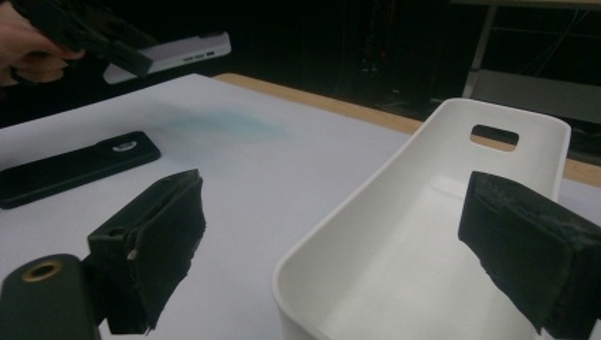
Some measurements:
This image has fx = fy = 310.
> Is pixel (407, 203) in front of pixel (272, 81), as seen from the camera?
Yes
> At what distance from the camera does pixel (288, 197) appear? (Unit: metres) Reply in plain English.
I'd say 0.33 m.
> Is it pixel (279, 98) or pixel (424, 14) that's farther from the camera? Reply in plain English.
Farther: pixel (424, 14)
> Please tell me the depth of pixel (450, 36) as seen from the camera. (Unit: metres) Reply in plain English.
The depth is 1.64 m.
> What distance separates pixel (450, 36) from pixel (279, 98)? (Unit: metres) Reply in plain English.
That's roughly 1.49 m.
